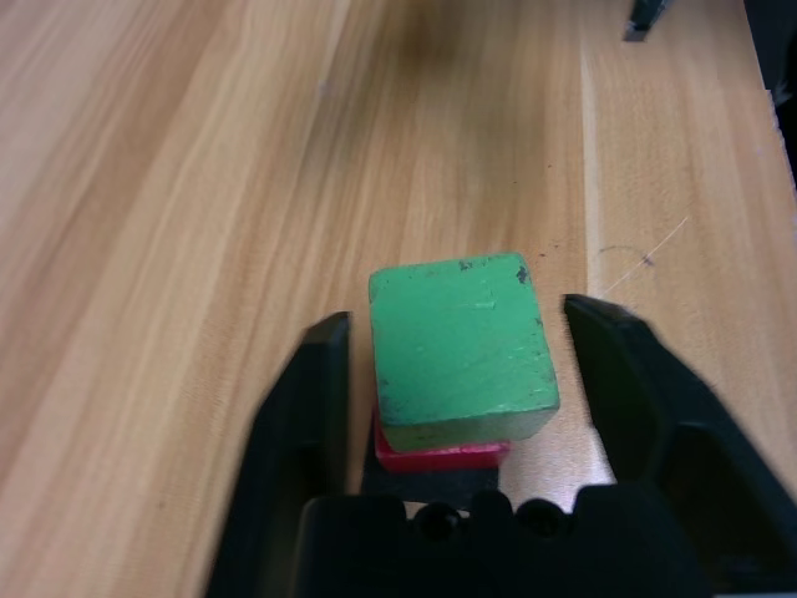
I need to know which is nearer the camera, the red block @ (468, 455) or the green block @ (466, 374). It's the green block.
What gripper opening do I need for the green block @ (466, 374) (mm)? Around 44 mm, I'd say.
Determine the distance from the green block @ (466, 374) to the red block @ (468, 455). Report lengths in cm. It's about 4.2 cm.
